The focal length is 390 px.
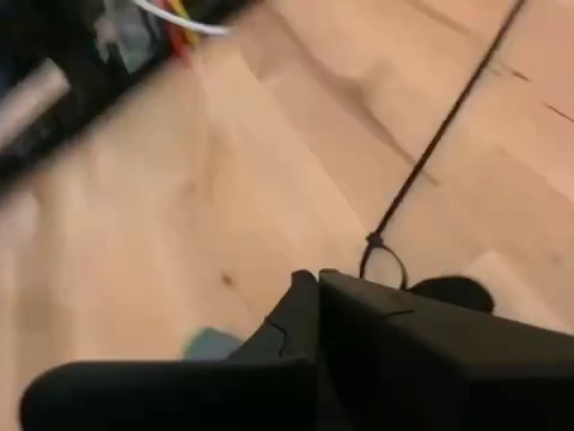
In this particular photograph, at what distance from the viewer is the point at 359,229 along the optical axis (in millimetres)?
222

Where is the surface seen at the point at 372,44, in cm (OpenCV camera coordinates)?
(6.1, -12.3, 27.9)

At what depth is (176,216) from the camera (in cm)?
28.9

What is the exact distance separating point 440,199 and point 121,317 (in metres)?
0.224

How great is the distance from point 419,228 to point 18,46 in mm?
383

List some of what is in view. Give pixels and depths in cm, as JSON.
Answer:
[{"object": "thin black ziptie", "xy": [440, 137], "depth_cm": 22.6}]

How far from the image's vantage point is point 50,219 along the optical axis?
1.167 feet

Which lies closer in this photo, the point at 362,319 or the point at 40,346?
the point at 362,319

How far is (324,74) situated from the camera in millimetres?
285

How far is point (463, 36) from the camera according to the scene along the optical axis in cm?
24.9

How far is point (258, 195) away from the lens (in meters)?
0.263

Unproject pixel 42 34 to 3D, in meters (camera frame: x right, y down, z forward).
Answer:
(-0.230, -0.170, 0.356)

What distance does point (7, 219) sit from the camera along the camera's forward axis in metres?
0.389

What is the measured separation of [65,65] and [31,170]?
119 millimetres

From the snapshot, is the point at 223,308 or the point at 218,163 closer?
the point at 223,308

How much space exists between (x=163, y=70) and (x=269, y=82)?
0.138 m

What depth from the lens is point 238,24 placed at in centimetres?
36.1

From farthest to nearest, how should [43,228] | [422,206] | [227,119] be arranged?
[43,228], [227,119], [422,206]
